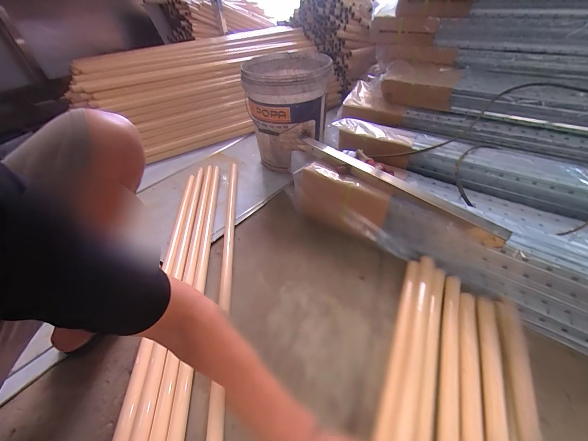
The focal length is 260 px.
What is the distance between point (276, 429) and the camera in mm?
437

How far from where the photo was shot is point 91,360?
53.9cm

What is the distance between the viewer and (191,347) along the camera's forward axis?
12.05 inches

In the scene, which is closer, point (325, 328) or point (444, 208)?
point (444, 208)

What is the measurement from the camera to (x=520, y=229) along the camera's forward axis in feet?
1.709

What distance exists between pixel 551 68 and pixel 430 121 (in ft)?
1.150

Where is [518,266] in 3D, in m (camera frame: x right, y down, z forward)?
(0.438, 0.090, 0.508)

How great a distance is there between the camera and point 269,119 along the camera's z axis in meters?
0.850

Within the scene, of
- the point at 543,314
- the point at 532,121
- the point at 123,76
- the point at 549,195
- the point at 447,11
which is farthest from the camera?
the point at 123,76

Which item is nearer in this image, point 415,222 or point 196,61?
point 415,222

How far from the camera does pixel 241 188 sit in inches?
39.92

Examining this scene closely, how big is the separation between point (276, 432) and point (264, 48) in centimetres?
155.1

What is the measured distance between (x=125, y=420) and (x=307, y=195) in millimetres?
652

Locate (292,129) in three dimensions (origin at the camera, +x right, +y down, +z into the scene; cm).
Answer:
(-0.6, -29.9, 86.0)

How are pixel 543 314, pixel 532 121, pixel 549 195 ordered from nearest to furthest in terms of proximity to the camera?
pixel 543 314
pixel 549 195
pixel 532 121

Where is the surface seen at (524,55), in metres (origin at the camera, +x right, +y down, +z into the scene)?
(0.732, -0.525, 0.828)

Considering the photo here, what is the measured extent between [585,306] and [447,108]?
2.296 ft

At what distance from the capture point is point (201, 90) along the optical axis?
1183 millimetres

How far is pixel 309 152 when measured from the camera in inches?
30.01

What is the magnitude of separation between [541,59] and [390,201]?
2.357 ft

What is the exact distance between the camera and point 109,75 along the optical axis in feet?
3.703

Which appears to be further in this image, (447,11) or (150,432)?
(447,11)

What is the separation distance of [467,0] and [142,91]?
50.35 inches
